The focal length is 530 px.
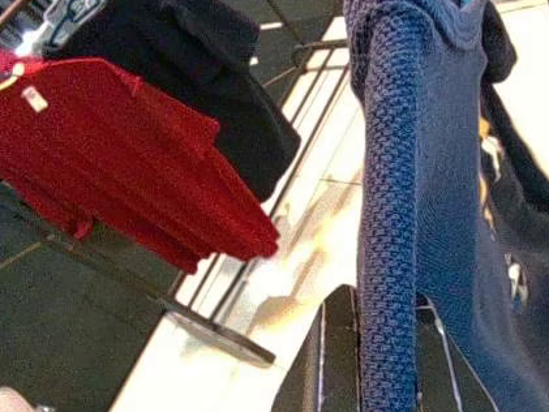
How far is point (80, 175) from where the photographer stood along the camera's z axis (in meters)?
1.098

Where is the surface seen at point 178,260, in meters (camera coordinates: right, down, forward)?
(-0.227, 0.129, 1.273)

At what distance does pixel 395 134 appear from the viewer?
77 mm

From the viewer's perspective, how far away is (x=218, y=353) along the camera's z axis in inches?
52.27

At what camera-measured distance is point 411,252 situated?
75 mm

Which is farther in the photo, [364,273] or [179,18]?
[179,18]

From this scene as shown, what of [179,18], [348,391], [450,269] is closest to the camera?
[348,391]

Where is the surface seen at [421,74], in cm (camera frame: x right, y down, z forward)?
(2.4, -2.2, 8.6)

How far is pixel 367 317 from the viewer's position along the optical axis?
0.074m

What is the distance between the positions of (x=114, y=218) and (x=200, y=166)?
21.4cm

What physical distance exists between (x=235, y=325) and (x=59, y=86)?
703mm

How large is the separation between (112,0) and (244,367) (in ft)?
2.735

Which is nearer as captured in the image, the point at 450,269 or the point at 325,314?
the point at 325,314

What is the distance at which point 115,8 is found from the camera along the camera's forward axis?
3.387 feet

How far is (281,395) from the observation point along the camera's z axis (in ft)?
0.253

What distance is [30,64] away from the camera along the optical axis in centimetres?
101.8

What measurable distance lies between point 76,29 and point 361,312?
1097 mm
